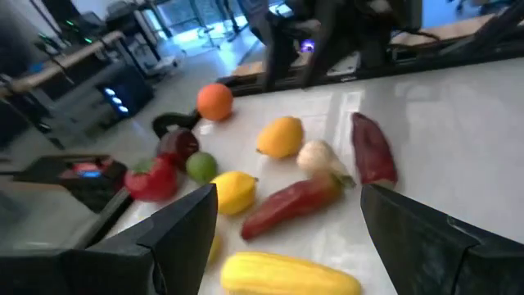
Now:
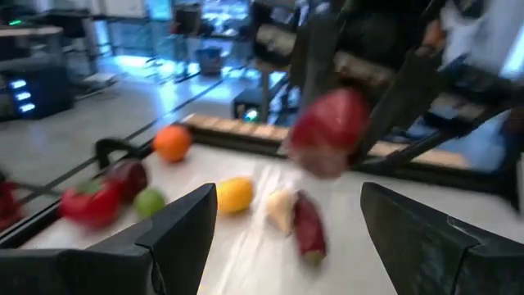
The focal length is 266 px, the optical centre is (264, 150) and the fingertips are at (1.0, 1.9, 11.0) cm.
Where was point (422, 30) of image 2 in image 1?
out of view
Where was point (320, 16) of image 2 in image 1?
out of view
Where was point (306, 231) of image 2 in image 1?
[367, 159]
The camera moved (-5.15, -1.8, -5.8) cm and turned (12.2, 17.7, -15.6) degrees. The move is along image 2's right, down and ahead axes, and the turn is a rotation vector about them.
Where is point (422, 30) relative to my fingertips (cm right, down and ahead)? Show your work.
Match in image 1: out of view, so can't triangulate
Estimated depth ≈ 17.9 cm
Right of the camera = (x - centre x) * depth / focal length = (422 - 264) * 17.9 / 266 = 10.6 cm
Down from the camera = (y - centre y) * depth / focal length = (30 - 150) * 17.9 / 266 = -8.1 cm
Offset = (right, down, depth) - fingertips = (10.6, -8.1, 17.9) - (1.0, 1.9, 11.0) = (9.6, -10.0, 6.9) cm
Would the fingertips close on that exact spot? no
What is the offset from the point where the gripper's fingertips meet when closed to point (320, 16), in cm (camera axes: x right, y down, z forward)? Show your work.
Match in image 1: out of view, so can't triangulate
Estimated depth ≈ 17.1 cm
Right of the camera = (x - centre x) * depth / focal length = (320 - 264) * 17.1 / 266 = 3.6 cm
Down from the camera = (y - centre y) * depth / focal length = (16 - 150) * 17.1 / 266 = -8.6 cm
Offset = (right, down, depth) - fingertips = (3.6, -8.6, 17.1) - (1.0, 1.9, 11.0) = (2.6, -10.5, 6.1) cm
Would the fingertips close on that exact spot? no
